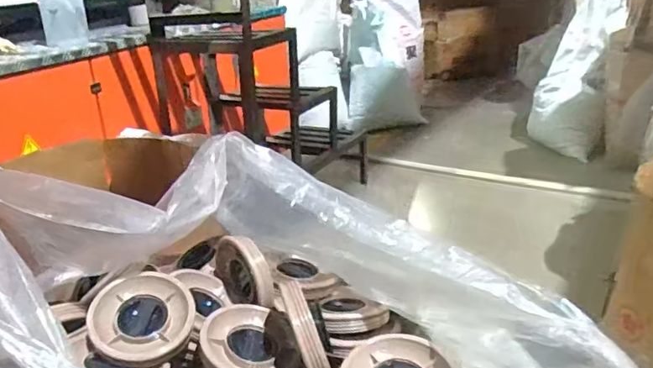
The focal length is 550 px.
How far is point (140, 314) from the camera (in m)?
0.661
